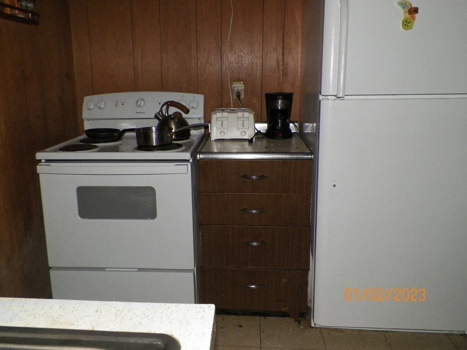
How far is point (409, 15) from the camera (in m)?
1.573
